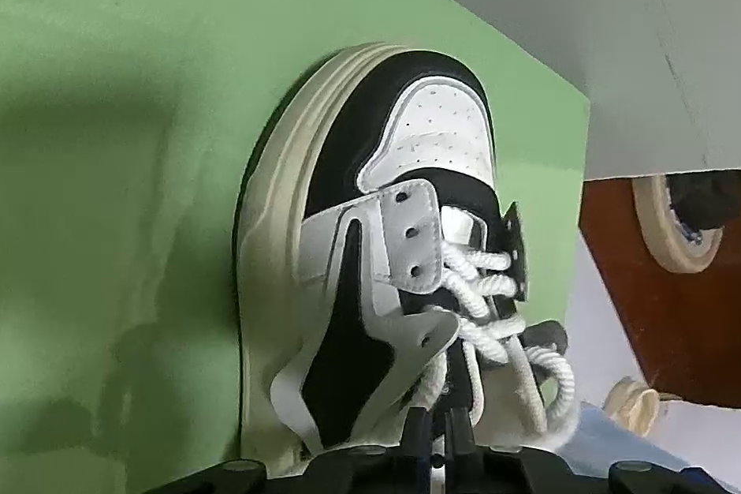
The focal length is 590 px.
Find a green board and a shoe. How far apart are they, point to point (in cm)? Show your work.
Green board: at (80, 30), depth ≈ 19.4 cm
Shoe: at (377, 251), depth ≈ 20.8 cm
Difference in the image plane ≈ 16.1 cm
Depth difference = 20.8 − 19.4 = 1.4 cm
Distance = √(difference in the image plane² + depth difference²) = √(16.1² + 1.4²) = 16.2 cm
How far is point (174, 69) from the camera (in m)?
0.225
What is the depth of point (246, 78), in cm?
24.9
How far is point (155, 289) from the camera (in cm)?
22.6
